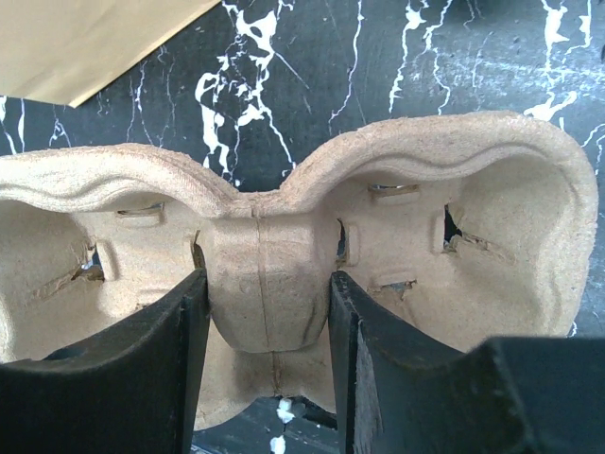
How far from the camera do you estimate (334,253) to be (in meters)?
0.149

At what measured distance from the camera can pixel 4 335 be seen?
0.448 ft

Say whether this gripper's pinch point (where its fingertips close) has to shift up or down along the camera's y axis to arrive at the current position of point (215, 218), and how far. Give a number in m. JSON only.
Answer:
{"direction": "up", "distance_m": 0.022}

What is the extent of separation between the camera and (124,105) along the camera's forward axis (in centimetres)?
30.0

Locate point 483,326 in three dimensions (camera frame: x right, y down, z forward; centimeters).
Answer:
(6.6, 3.6, 15.0)

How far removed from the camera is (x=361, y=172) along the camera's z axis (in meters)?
0.122

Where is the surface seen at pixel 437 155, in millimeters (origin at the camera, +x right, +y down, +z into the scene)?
(38, -20, 117)

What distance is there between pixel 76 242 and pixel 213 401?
81 millimetres

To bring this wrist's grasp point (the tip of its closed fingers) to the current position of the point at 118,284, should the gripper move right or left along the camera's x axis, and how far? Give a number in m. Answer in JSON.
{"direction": "left", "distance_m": 0.063}

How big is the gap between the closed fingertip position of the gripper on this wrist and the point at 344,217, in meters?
0.036

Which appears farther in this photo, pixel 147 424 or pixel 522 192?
pixel 522 192

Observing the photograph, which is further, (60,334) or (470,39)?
(470,39)

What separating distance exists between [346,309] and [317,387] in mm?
59

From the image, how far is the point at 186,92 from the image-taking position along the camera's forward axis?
27.8cm

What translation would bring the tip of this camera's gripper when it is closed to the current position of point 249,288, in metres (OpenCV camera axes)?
(-0.005, 0.000, -0.018)

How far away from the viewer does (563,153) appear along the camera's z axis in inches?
4.61

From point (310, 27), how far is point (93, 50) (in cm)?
13.7

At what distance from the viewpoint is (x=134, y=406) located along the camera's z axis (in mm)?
70

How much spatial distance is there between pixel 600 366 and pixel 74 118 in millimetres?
368

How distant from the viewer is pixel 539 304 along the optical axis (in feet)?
0.445

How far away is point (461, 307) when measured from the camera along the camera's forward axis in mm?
156

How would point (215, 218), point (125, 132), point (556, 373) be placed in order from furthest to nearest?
point (125, 132), point (215, 218), point (556, 373)

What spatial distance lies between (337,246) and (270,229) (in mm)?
36

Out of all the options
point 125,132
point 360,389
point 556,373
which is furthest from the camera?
point 125,132

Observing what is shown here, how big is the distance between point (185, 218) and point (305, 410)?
0.201 meters

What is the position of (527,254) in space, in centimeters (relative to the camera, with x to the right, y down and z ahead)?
(7.4, 0.9, 13.6)
